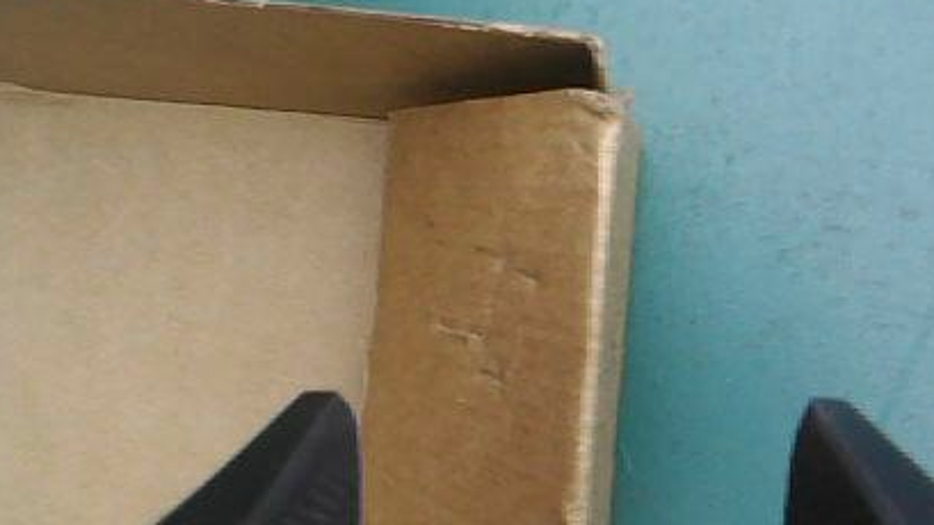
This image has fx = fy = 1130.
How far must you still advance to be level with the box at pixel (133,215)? 8.0 inches.
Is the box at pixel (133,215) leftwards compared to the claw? Yes.
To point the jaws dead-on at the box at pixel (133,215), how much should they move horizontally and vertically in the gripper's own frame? Left 5.0 inches, down 2.1 inches.
